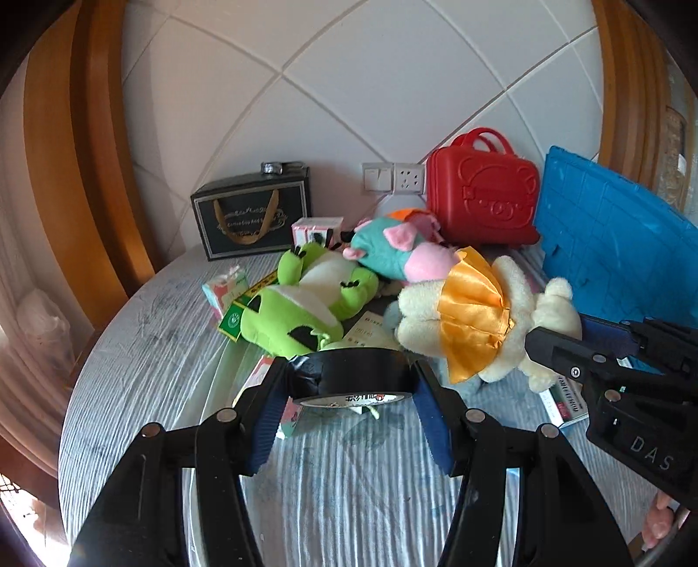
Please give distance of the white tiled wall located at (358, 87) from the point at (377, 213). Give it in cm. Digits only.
34.7
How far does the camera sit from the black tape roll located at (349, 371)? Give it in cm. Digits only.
10.0
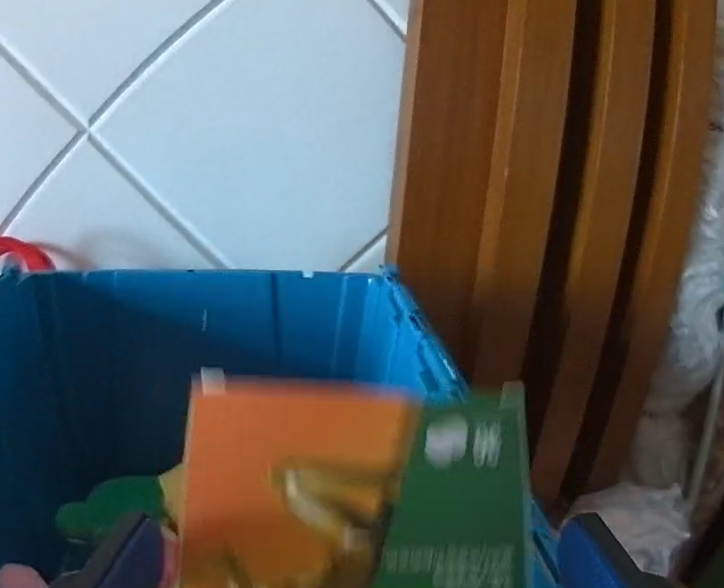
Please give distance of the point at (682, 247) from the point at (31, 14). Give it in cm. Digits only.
103.0
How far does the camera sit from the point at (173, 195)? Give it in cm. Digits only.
72.0
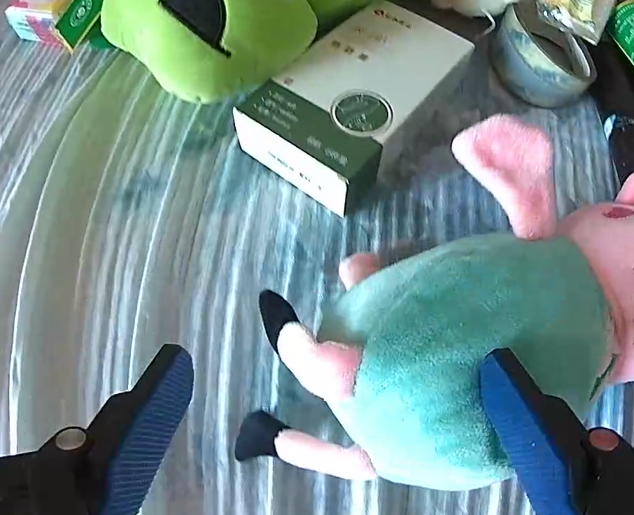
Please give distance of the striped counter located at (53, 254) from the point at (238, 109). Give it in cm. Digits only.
12.9
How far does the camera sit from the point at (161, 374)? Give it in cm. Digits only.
9.7
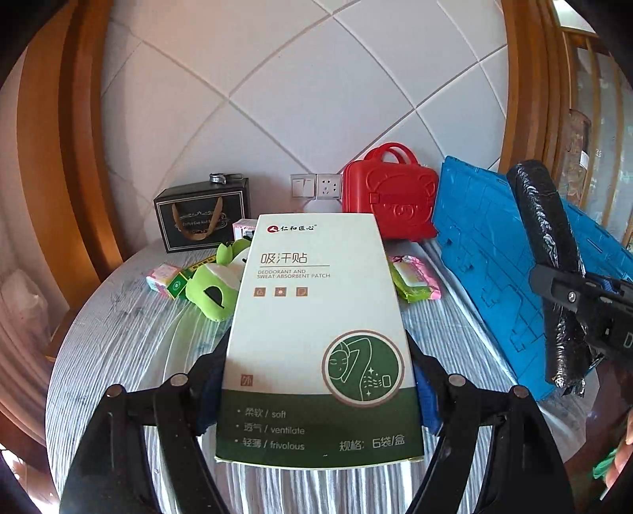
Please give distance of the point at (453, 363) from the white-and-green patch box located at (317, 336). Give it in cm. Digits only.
39.1
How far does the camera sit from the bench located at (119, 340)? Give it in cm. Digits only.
36.3
